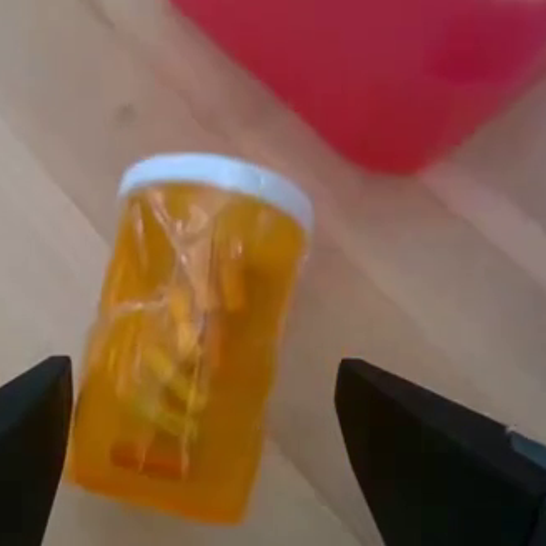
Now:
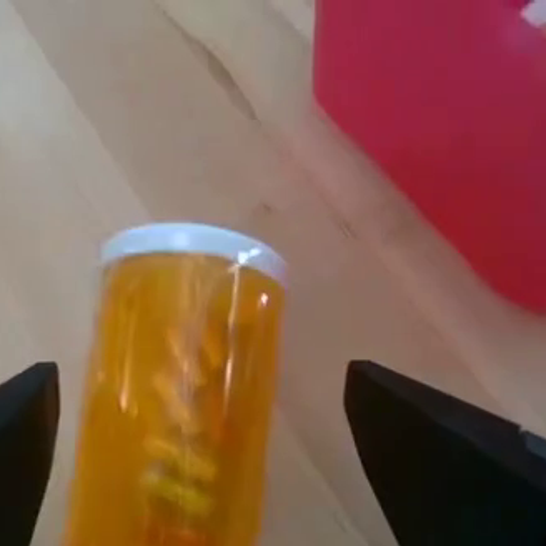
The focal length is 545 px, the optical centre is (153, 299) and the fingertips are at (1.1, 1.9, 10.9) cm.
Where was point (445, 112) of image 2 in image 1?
out of view
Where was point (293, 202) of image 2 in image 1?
[153, 101]
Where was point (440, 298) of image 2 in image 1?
[298, 174]
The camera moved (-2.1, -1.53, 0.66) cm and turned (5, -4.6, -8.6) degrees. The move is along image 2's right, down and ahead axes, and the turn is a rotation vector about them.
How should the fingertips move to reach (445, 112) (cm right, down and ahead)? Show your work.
Match in image 1: out of view, so can't triangulate
Estimated depth ≈ 13.2 cm
Right of the camera = (x − centre x) × depth / focal length = (445 − 153) × 13.2 / 545 = 7.1 cm
Down from the camera = (y − centre y) × depth / focal length = (112 − 299) × 13.2 / 545 = -4.5 cm
Offset = (right, down, depth) − fingertips = (7.1, -4.5, 13.2) − (1.1, 1.9, 10.9) = (6.0, -6.4, 2.3) cm
Between the fingers? no
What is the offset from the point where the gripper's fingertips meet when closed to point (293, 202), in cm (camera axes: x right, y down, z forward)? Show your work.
Match in image 1: (153, 101)
Lens distortion: small
With the camera's turn undone = (153, 101) rotated by (-5, 4.6, 8.6) degrees = (222, 158)
Disparity in x = 222 − 293 = -71 px
Pixels from centre = 222 − 153 = 69 px
Depth = (focal length × move right − pixels from centre × move ahead) / disparity = (545 × (-2.1) − 69 × 0.66) / (-71) = (-1144.5 − 45.54) / (-71) = -1190.04 / (-71) = 16.8 cm
Right of the camera = (x − centre x) × depth / focal length = (293 − 153) × 16.8 / 545 = 4.3 cm
Down from the camera = (y − centre y) × depth / focal length = (202 − 299) × 16.8 / 545 = -3.0 cm
Offset = (right, down, depth) − fingertips = (4.3, -3.0, 16.8) − (1.1, 1.9, 10.9) = (3.2, -4.9, 5.9) cm
Between the fingers? no
